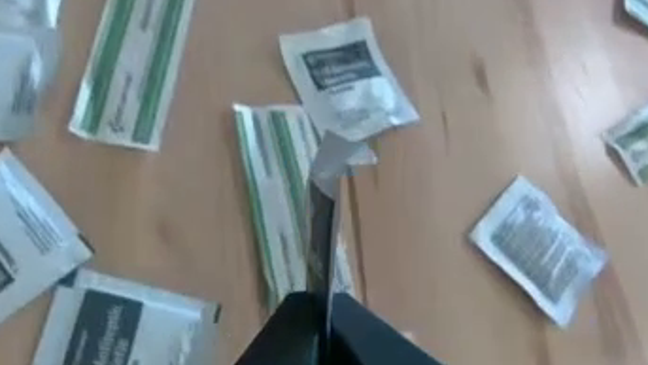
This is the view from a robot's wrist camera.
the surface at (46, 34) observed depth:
23.5 cm
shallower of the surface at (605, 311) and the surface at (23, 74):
The surface at (23, 74)
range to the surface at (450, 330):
25.4 cm
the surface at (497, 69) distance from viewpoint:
32.9 cm
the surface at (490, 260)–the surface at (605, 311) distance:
6.4 cm
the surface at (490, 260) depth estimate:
27.6 cm
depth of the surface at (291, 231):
24.2 cm
